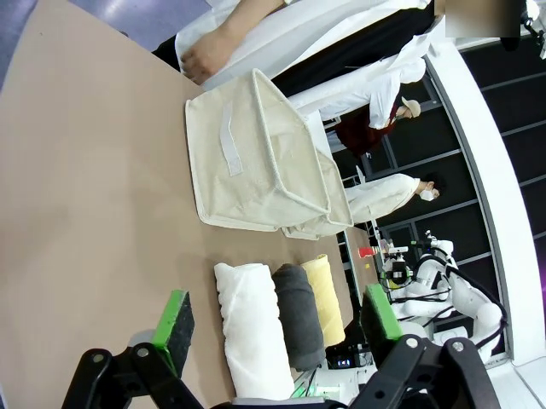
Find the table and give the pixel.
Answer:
(85, 213)

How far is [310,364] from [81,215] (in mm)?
467

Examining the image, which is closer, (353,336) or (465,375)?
(465,375)

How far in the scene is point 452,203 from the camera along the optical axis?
3.577 meters

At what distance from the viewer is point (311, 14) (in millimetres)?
522

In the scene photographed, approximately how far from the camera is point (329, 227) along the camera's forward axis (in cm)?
80.9

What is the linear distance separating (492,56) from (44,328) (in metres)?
4.989

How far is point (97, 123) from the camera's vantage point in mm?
308

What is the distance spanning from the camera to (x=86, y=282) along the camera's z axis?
0.247 metres

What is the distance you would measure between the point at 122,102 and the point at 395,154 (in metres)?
3.992

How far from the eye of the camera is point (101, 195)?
0.292m

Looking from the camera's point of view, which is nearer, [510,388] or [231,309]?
[231,309]

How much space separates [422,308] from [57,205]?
2171 millimetres

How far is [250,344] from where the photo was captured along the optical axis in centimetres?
38.3

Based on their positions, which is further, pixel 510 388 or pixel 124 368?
pixel 510 388

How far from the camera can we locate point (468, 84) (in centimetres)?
334.9

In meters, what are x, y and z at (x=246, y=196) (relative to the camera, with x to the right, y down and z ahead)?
(-0.035, -0.018, 0.427)

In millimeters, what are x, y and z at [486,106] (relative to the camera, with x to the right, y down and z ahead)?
(2855, -1381, 3253)
